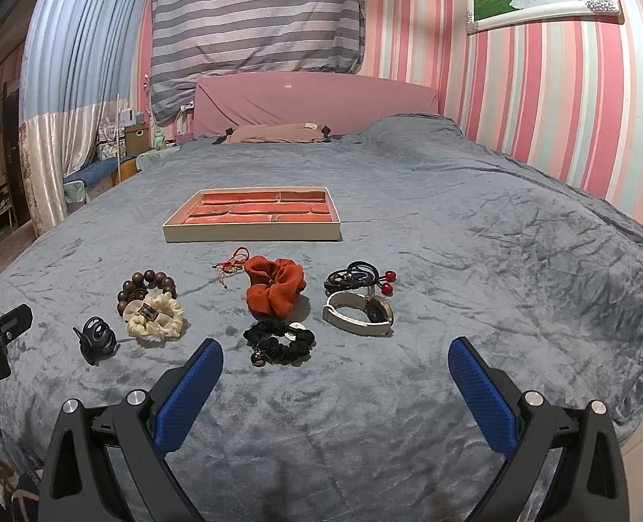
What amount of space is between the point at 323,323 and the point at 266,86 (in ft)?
6.826

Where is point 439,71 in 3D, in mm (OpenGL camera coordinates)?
(991, 1639, -1776)

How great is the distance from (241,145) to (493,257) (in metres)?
1.479

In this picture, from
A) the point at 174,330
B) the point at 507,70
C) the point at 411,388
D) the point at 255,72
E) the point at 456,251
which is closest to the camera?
the point at 411,388

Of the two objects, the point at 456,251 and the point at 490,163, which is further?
the point at 490,163

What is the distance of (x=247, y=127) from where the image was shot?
1.811 meters

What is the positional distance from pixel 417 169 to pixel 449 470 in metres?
1.004

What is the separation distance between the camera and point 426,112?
1.872 m

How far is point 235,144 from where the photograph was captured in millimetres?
1561

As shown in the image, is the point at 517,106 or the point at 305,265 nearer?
the point at 305,265

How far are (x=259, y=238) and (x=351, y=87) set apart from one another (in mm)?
1901

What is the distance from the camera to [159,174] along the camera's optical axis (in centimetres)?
93.8

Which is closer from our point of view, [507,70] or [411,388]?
[411,388]

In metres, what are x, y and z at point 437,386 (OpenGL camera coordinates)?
(0.115, -0.127, -0.237)

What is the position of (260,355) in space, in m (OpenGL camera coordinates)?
(-0.061, -0.093, -0.256)

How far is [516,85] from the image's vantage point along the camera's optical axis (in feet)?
3.233

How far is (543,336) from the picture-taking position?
0.933 ft

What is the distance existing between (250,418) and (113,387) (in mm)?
152

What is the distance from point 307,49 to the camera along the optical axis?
1653 millimetres

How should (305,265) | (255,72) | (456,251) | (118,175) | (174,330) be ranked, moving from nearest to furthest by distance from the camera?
(174,330), (305,265), (456,251), (118,175), (255,72)

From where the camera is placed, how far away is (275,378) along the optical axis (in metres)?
0.241

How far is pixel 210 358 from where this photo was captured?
0.099 meters

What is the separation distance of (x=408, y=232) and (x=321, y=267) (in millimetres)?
219
